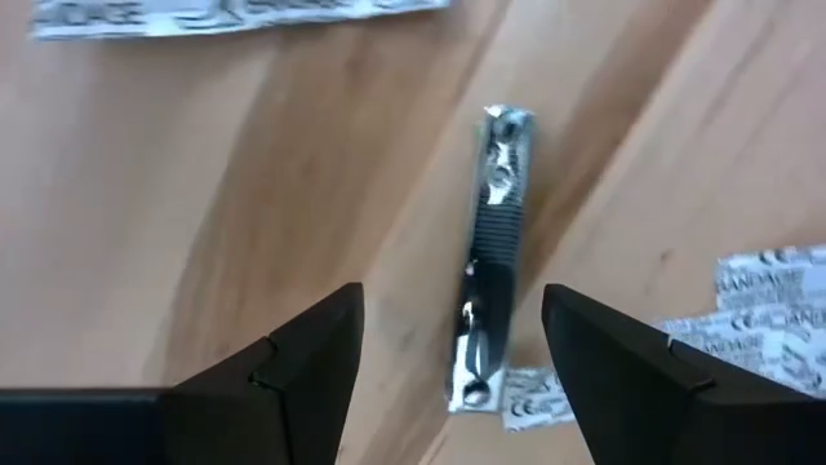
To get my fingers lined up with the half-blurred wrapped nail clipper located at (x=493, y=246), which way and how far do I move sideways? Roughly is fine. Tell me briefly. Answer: Close to 1 centimeter to the right.
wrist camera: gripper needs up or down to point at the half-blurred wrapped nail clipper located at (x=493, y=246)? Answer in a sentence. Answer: Head up to aim at the half-blurred wrapped nail clipper located at (x=493, y=246).
